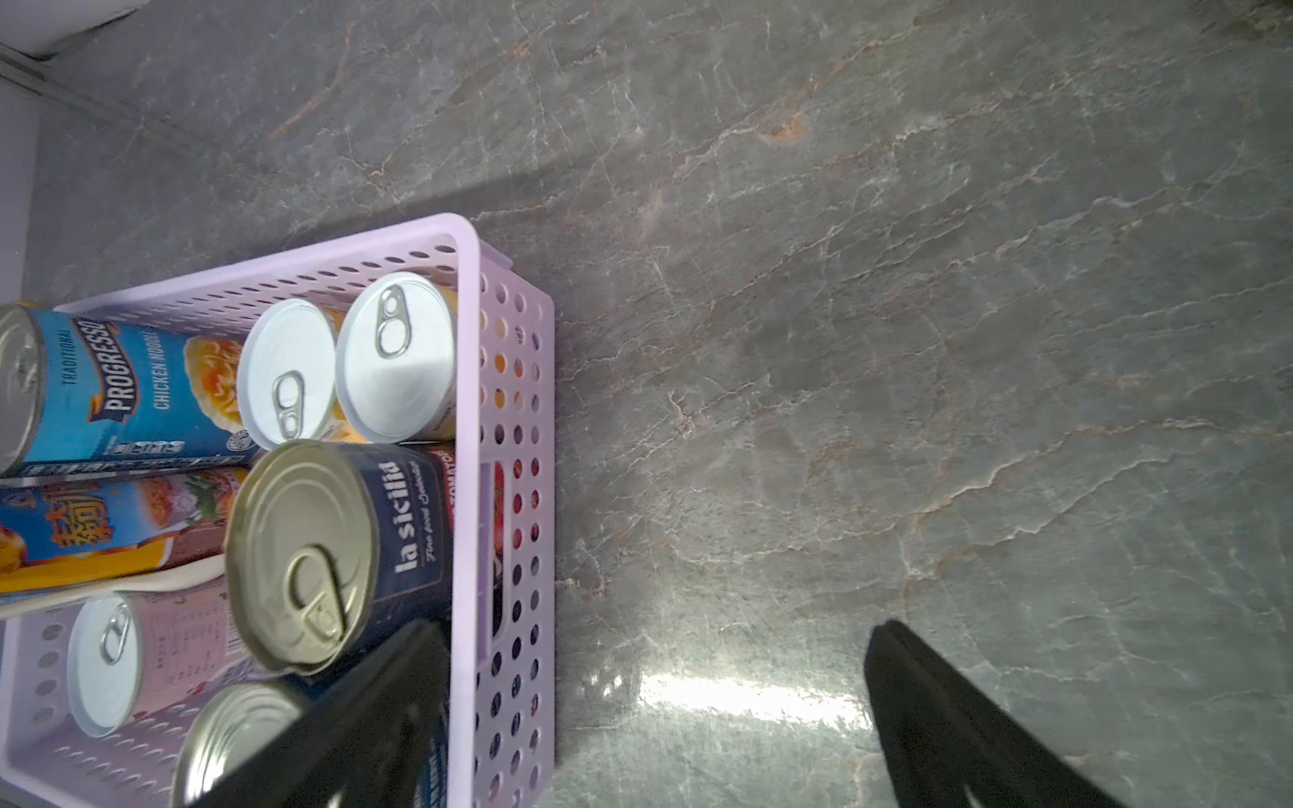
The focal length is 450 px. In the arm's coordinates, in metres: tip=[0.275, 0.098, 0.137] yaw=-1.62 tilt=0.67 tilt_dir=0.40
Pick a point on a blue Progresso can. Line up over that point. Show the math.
Blue Progresso can: at (126, 391)
Spot straight below the gripper: (738, 547)
Error right in the image: about -0.300 m
Error up in the image: about 0.068 m
Image right, in the arm's axes = (cos(yaw), sin(yaw)) = (cos(-1.62), sin(-1.62)) = (-0.049, -0.999)
Image up, in the arm's axes = (-sin(yaw), cos(yaw)) = (0.999, -0.049)
Move = error right * image right + error up * image up = -0.300 * (-0.049, -0.999) + 0.068 * (0.999, -0.049) = (0.083, 0.296) m
New position = tip + move = (0.275, 0.098) + (0.083, 0.296) = (0.358, 0.394) m
Length of the move = sqrt(0.083^2 + 0.296^2) = 0.307 m
Lined up before moving (within 0.02 m)? 0.307 >= 0.02, so no
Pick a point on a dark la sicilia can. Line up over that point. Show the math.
Dark la sicilia can: at (308, 553)
Spot straight below the gripper: (738, 547)
Error right in the image: about -0.129 m
Error up in the image: about 0.008 m
Image right, in the arm's axes = (cos(yaw), sin(yaw)) = (cos(-1.62), sin(-1.62)) = (-0.049, -0.999)
Image up, in the arm's axes = (-sin(yaw), cos(yaw)) = (0.999, -0.049)
Move = error right * image right + error up * image up = -0.129 * (-0.049, -0.999) + 0.008 * (0.999, -0.049) = (0.014, 0.128) m
New position = tip + move = (0.275, 0.098) + (0.014, 0.128) = (0.289, 0.226) m
Length of the move = sqrt(0.014^2 + 0.128^2) = 0.129 m
Lined up before moving (within 0.02 m)? 0.129 >= 0.02, so no
